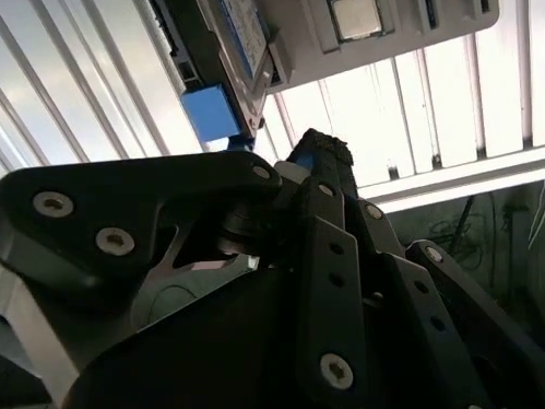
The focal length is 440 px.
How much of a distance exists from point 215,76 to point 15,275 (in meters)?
0.149

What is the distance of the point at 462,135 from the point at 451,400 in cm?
34.9

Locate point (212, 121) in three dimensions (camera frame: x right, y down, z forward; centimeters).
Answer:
(-2.9, -4.0, 21.1)

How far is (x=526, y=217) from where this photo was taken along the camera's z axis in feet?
4.469

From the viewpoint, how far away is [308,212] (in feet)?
0.348

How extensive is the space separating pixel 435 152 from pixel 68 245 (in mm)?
369

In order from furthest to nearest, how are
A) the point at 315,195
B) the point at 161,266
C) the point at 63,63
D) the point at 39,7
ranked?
the point at 63,63
the point at 39,7
the point at 315,195
the point at 161,266

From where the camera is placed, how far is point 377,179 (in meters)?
0.406

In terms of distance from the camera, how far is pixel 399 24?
1.013ft

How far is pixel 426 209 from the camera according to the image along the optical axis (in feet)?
4.622

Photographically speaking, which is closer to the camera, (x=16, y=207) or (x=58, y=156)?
(x=16, y=207)

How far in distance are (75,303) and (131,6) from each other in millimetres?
325

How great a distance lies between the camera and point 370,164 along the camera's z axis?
1.304 ft

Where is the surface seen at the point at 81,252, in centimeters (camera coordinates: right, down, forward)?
(-3.0, 0.7, 7.0)

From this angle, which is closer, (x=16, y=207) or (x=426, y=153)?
(x=16, y=207)

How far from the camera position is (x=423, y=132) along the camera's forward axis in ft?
1.229

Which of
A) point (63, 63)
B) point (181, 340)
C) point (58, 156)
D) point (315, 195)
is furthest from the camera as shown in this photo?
point (58, 156)

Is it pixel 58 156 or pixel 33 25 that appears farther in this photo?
pixel 58 156

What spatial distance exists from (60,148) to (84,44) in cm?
10.9

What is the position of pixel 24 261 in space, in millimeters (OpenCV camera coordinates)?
(-39, 9, 71)

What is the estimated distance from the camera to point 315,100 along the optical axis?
36.7cm

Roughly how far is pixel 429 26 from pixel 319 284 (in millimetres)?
277

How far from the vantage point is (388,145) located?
1.269 ft
